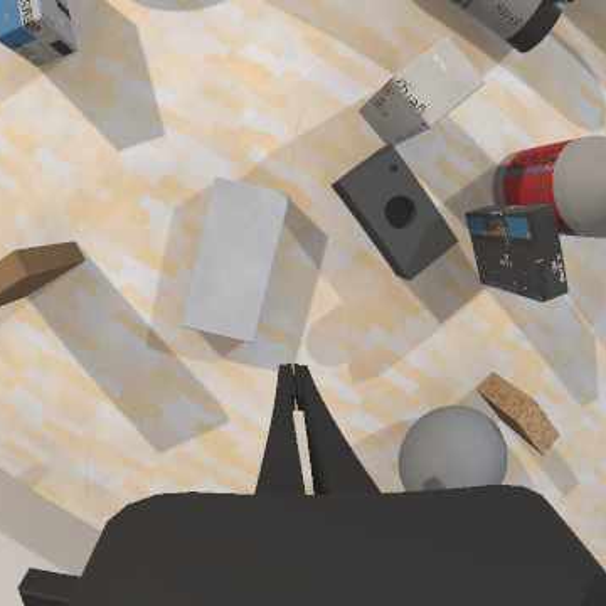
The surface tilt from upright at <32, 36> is 0°.
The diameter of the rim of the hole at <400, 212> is 19mm.
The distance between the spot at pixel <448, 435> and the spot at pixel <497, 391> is 58mm.
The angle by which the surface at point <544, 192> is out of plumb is 0°.
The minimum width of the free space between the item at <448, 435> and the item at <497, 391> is 9mm.
